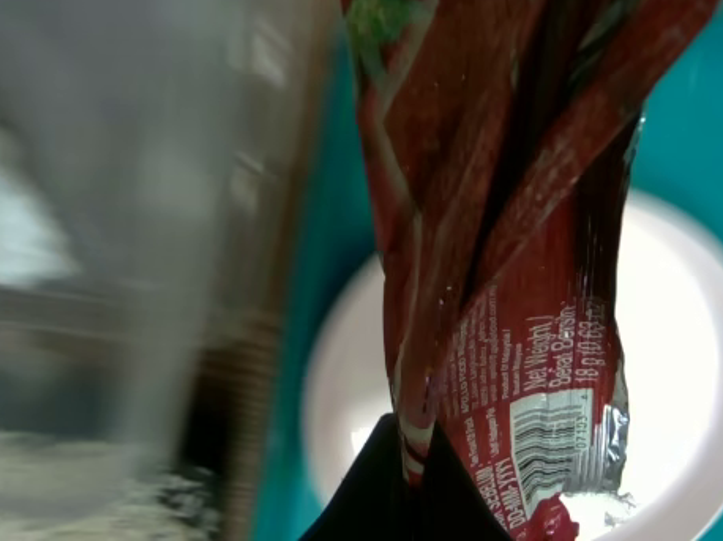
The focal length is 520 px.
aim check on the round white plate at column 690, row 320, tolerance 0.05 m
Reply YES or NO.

NO.

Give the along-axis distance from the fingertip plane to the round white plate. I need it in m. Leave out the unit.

0.099

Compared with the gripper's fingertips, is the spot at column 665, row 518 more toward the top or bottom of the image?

Bottom.

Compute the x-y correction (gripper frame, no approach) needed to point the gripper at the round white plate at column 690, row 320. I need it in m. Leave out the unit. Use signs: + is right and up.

[0.110, -0.038]

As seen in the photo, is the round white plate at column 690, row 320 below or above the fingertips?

Above.

